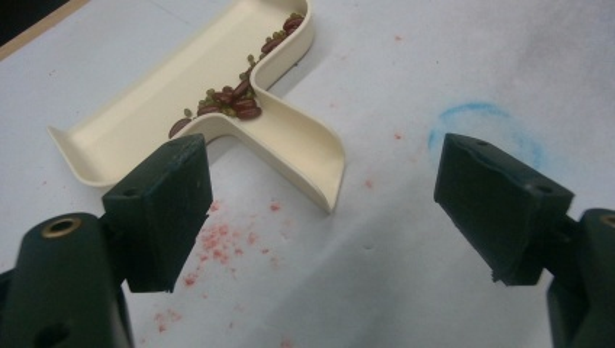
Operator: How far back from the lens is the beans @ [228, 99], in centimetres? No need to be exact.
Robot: 19cm
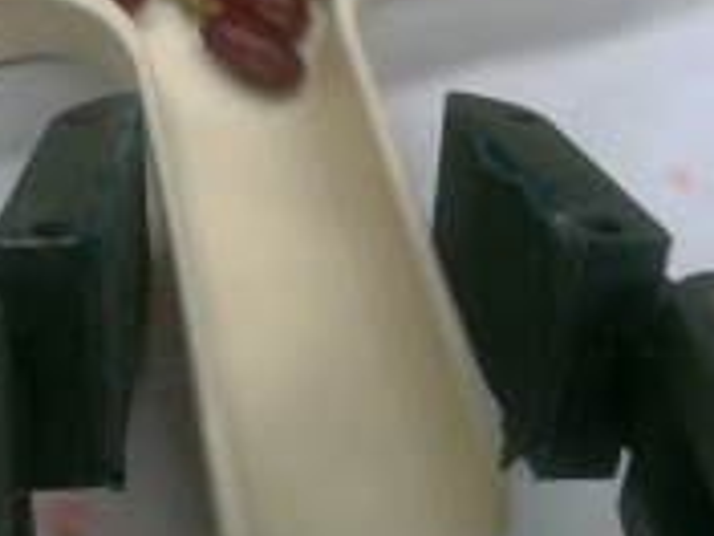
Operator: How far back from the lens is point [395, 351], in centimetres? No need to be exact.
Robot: 10cm
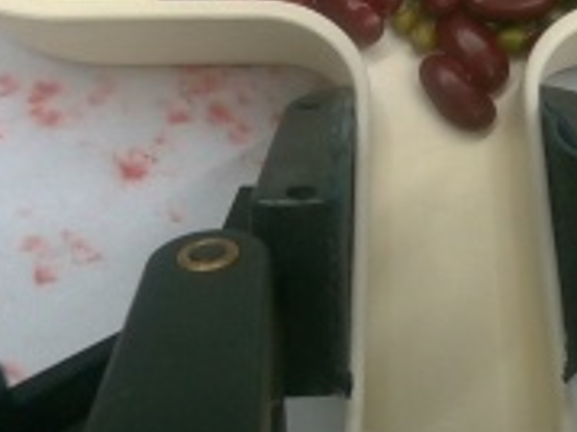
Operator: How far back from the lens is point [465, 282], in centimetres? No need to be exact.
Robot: 10cm
